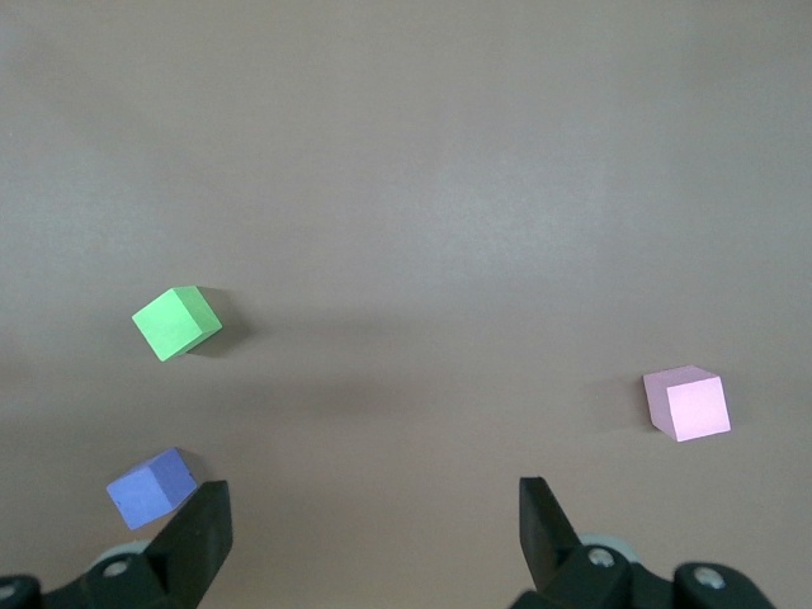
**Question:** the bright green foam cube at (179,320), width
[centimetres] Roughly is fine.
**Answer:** 7 centimetres

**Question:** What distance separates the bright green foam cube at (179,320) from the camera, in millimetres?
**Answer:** 532 millimetres

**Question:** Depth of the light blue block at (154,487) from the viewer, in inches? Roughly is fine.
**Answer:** 22 inches

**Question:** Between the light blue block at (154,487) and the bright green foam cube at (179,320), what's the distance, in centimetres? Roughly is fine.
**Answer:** 19 centimetres

